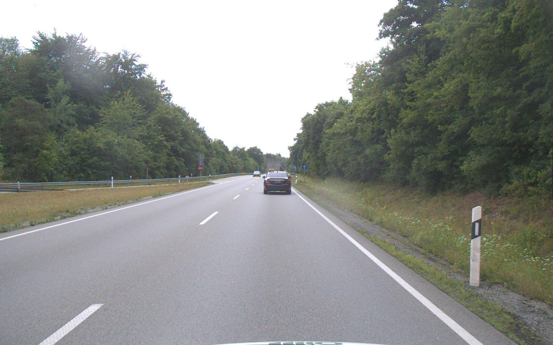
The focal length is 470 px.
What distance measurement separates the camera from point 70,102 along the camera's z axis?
232 ft

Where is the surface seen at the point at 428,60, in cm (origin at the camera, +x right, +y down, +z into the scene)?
(685, -485, 2159)

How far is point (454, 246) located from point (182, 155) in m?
71.4

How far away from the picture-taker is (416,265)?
7.60m

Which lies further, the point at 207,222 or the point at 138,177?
the point at 138,177

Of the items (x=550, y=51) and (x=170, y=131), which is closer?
(x=550, y=51)

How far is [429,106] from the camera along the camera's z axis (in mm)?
20526

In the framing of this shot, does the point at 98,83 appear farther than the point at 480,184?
Yes

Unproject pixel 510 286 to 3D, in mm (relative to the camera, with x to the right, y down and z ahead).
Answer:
(3194, 1551, 6479)

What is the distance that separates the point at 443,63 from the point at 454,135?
9.00 ft

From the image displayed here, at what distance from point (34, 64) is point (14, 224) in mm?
61066

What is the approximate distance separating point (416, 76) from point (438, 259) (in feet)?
45.9

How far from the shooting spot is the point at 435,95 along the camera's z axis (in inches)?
667

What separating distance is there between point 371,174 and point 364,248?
24.7 meters

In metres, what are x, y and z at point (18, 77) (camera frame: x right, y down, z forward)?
(-35.17, -11.82, 62.33)

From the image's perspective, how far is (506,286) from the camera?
21.3 ft

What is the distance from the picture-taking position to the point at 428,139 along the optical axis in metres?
21.1

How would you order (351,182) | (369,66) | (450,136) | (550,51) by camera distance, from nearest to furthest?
(550,51) → (450,136) → (369,66) → (351,182)

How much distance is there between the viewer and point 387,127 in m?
24.7

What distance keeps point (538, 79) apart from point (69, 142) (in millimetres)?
62183

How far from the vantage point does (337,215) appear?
1653cm

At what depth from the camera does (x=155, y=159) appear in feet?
222

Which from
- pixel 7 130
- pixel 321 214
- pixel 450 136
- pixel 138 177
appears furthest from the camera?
pixel 138 177
